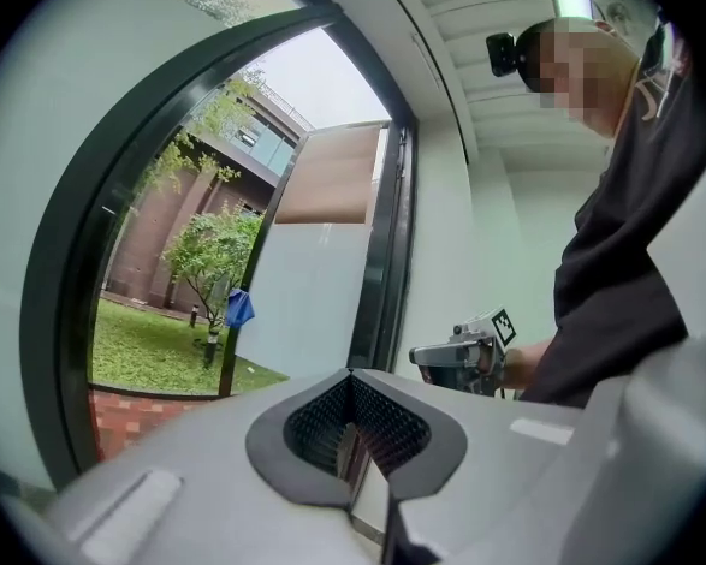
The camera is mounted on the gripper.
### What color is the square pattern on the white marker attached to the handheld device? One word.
Black

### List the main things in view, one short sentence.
A gripper, a person in a dark shirt with a handheld device, a dark-framed doorway, and a lawn with a small tree outside.

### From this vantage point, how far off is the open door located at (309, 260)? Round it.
About 0.90 m

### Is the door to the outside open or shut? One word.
Open

